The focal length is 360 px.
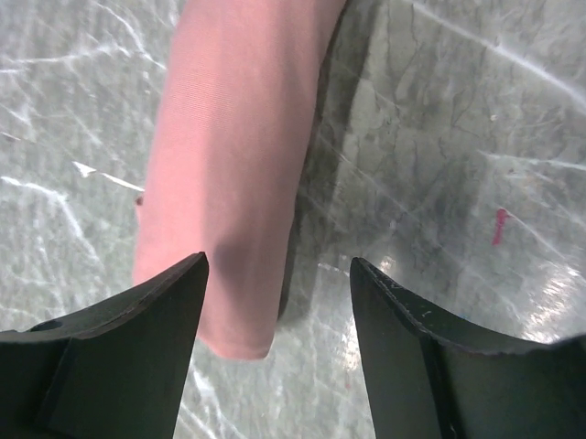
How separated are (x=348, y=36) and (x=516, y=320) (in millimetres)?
159

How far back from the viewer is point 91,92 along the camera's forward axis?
0.274 metres

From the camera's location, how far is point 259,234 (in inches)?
6.59

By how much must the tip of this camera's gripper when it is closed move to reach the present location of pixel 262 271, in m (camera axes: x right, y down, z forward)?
(-0.008, 0.006, 0.024)

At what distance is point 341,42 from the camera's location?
18.4cm

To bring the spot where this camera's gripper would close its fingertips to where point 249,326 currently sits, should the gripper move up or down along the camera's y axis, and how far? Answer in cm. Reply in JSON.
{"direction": "down", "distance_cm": 3.5}

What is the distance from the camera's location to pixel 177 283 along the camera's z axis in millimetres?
112

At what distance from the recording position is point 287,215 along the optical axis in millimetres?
175

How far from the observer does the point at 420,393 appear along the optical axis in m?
0.069

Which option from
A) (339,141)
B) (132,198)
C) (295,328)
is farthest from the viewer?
(132,198)

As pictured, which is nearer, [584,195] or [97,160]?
[584,195]

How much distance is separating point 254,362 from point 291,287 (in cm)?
5.8

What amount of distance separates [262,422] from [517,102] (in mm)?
224

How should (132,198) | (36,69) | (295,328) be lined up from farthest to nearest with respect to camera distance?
(36,69), (132,198), (295,328)

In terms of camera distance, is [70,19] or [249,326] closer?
[249,326]

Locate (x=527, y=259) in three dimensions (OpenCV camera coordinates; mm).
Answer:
(103, 16, 155)

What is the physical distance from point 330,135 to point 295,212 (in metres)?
0.047

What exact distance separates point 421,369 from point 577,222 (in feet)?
0.408

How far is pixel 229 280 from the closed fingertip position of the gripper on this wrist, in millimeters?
34

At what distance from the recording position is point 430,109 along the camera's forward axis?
6.61 inches

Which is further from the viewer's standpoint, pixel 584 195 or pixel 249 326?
pixel 249 326

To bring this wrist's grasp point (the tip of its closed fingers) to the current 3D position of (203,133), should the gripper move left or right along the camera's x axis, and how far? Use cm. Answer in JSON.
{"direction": "left", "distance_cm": 3.3}

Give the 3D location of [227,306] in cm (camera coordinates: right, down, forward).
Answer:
(-3.1, 4.1, 17.5)

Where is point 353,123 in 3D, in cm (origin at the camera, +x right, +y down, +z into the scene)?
(3.2, -5.1, 18.5)

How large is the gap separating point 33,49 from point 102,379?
1.134 ft

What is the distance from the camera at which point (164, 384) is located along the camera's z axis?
103 mm

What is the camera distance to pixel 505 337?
72 millimetres
